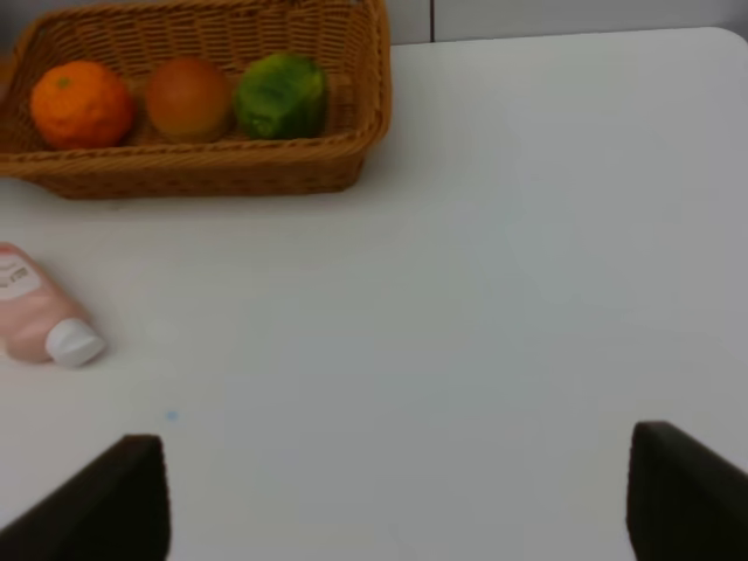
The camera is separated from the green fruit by 19 inches.
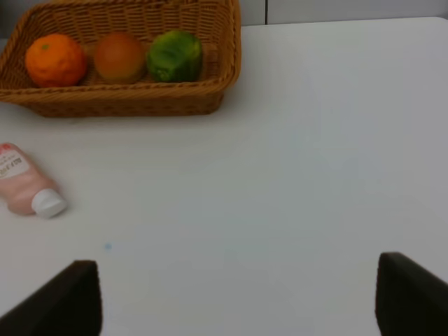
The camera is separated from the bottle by 17 inches.
